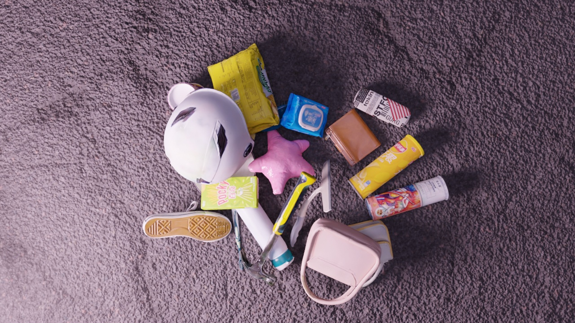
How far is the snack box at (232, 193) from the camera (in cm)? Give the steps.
Edge pixels: (201, 195), (258, 192)
Physical size parallel to the image plane ≈ 15.6 cm
Apparent size = √((258 - 201)² + (195 - 192)²) = 57 px
Focal length ≈ 410 px
Depth = focal length · physical size / apparent size = 410 · 15.6 / 57 = 112.2 cm
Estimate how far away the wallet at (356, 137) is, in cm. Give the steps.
Edge pixels: (337, 120), (365, 157)
Physical size parallel to the image plane ≈ 13.1 cm
Apparent size = √((365 - 337)² + (157 - 120)²) = 46 px
Depth = focal length · physical size / apparent size = 410 · 13.1 / 46 = 116.8 cm
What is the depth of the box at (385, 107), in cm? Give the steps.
Edge pixels: (355, 95), (409, 120)
Physical size parallel to the image plane ≈ 16.4 cm
Apparent size = √((409 - 355)² + (120 - 95)²) = 60 px
Depth = focal length · physical size / apparent size = 410 · 16.4 / 60 = 112.1 cm
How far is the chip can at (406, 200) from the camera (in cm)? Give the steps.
Edge pixels: (368, 210), (447, 186)
Physical size parallel to the image plane ≈ 22.8 cm
Apparent size = √((447 - 368)² + (210 - 186)²) = 83 px
Depth = focal length · physical size / apparent size = 410 · 22.8 / 83 = 112.6 cm
